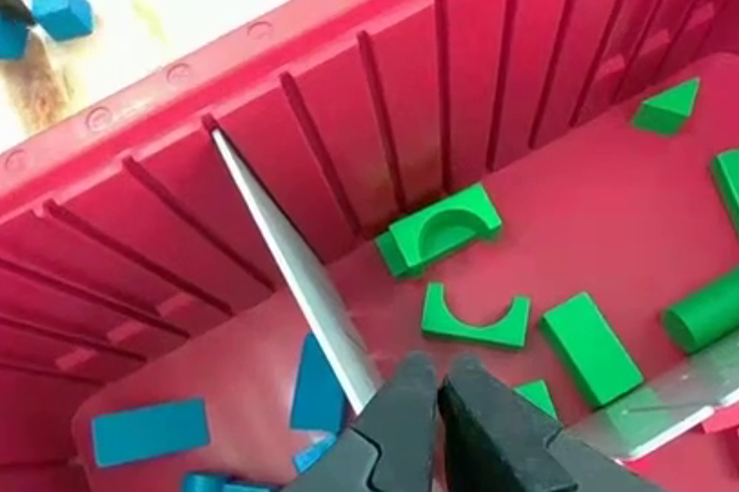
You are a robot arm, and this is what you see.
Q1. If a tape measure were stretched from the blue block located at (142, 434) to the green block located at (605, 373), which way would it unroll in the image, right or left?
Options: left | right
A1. right

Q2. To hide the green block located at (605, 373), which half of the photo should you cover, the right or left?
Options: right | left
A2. right

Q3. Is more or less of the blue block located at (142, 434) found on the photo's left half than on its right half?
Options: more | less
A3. more

